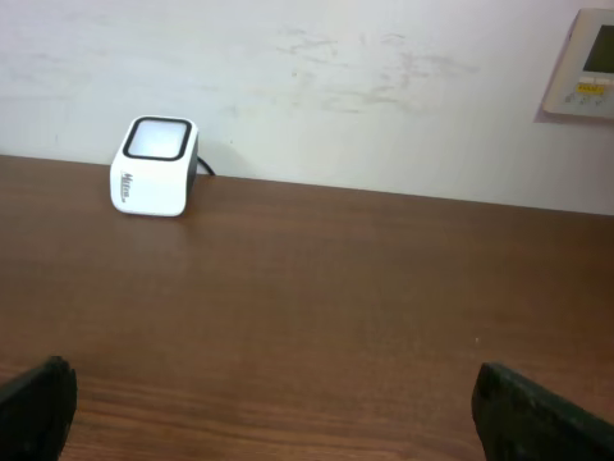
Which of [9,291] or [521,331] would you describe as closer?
[9,291]

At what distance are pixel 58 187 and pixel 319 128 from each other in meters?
0.366

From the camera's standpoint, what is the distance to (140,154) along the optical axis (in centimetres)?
48.0

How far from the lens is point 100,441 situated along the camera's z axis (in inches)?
9.62

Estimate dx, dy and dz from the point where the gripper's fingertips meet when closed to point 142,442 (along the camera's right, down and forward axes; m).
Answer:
(-0.093, 0.097, 0.153)

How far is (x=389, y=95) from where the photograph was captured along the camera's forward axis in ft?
1.888

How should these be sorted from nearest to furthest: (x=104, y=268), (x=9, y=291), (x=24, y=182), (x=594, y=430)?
1. (x=594, y=430)
2. (x=9, y=291)
3. (x=104, y=268)
4. (x=24, y=182)

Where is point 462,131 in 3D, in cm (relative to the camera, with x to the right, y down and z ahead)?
(21.7, -14.0, 60.2)

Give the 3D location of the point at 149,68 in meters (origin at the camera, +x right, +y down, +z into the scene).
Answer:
(-0.217, -0.222, 0.551)

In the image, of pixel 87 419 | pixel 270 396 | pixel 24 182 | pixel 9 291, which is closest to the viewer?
pixel 87 419

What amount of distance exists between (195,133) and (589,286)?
1.612 ft

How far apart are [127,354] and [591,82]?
63.6 cm

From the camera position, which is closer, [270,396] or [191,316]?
[270,396]

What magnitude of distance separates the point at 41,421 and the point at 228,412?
21.5cm

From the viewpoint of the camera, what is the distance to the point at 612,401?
33.6 cm

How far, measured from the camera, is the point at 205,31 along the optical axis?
530 mm

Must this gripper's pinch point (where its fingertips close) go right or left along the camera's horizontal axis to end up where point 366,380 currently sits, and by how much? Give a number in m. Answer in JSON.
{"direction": "right", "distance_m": 0.052}

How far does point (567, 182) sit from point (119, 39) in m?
0.671

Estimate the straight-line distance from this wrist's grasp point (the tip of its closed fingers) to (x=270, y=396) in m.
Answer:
0.215

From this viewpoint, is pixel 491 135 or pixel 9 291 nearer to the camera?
pixel 9 291

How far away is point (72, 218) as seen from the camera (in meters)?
0.466

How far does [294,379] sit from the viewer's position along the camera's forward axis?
1.011 ft

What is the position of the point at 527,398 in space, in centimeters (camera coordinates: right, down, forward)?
(4.0, 3.1, 7.9)

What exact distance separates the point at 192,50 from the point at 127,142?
0.519ft

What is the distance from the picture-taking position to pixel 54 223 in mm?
450

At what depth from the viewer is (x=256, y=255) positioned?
44.8cm

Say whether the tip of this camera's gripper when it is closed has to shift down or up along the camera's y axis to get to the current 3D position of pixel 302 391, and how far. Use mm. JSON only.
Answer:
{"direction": "down", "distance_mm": 81}
